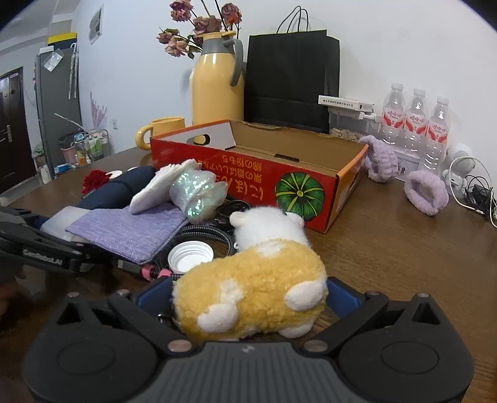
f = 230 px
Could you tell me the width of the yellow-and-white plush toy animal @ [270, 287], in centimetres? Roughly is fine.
approx. 8 centimetres
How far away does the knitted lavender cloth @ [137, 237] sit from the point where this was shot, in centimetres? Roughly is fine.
approx. 18 centimetres
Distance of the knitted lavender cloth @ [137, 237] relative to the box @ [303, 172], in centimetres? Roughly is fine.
approx. 17 centimetres
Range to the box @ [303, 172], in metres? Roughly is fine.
approx. 0.22 metres
